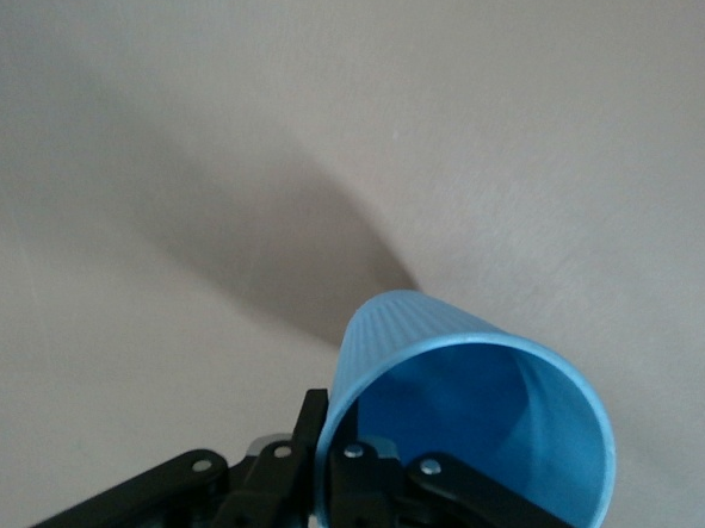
Looking through the camera, the surface at 17,340 is about 228 mm away.
The z-distance from the camera to the surface at 143,492 is 101 mm.
The distance from the surface at 657,354 to the surface at 17,340 is 333 mm.
The range from the camera to the surface at 657,354 is 250 mm.
Seen from the camera, the surface at 143,465 lies at a depth of 252 mm.
Between the surface at 235,483 and the surface at 551,292, the distance is 185 mm.
Measured from the camera, the surface at 551,292 is 236 mm away.
In terms of distance to the camera, between the surface at 235,483 and the surface at 457,285 the larger belongs to the surface at 457,285.
